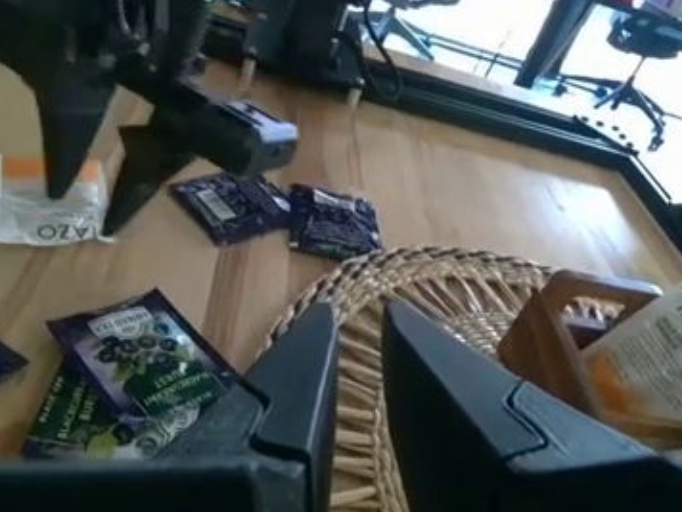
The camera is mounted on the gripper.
Question: fingertips to the white sachet at (681, 346), full move in tool frame pls
Give it in cm.
Answer: right: 17.6, down: 11.2, forward: 17.5

